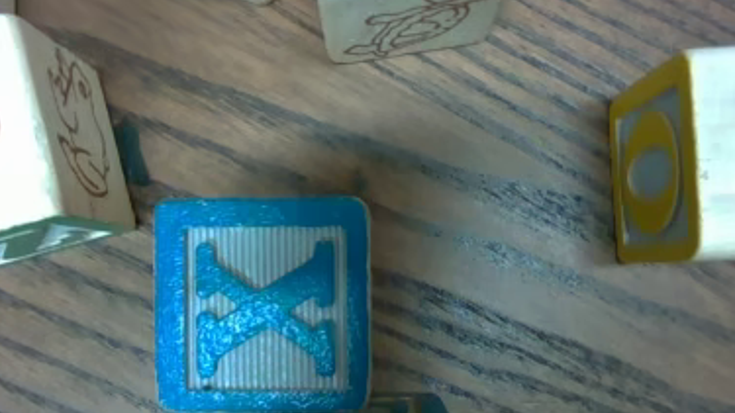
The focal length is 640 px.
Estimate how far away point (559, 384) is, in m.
0.116
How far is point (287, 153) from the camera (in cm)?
11.8
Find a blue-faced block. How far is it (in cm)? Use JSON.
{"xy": [261, 267], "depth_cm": 8.7}
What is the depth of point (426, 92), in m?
0.117
